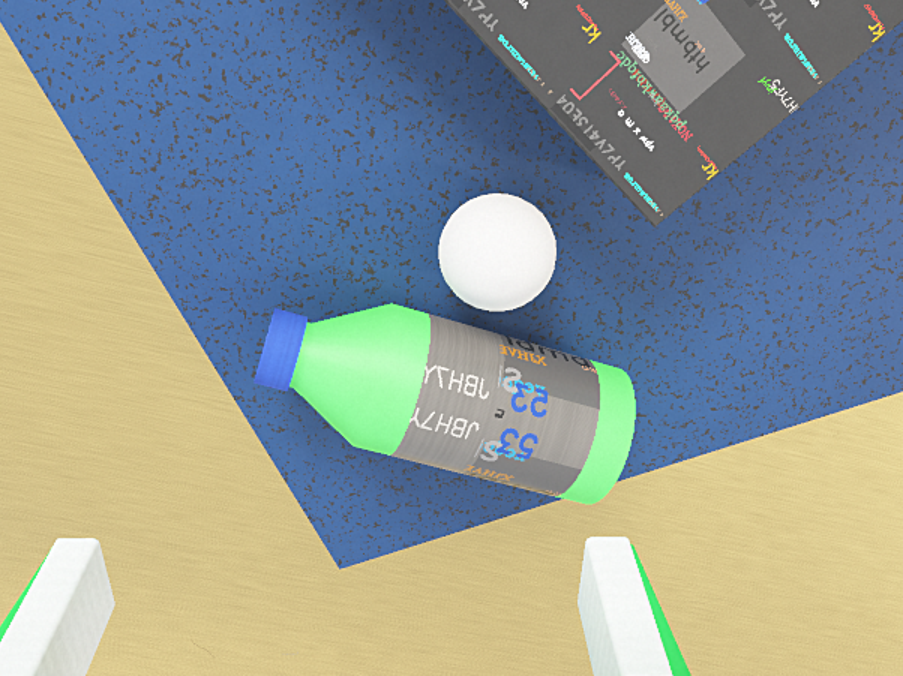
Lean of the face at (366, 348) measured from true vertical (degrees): 32°
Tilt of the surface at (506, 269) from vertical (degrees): 81°
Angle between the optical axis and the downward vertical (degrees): 30°
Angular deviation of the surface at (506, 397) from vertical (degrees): 50°
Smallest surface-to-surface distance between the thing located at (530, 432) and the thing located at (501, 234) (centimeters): 1.1 cm
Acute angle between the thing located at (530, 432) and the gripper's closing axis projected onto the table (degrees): 19°
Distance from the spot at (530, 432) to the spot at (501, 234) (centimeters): 7.6 cm
